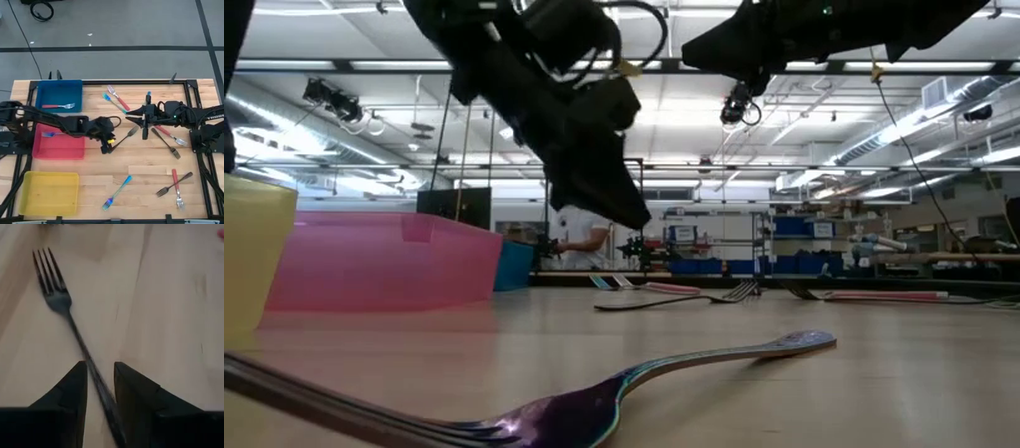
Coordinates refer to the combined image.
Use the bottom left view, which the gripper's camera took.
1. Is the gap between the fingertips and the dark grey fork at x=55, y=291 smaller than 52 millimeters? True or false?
false
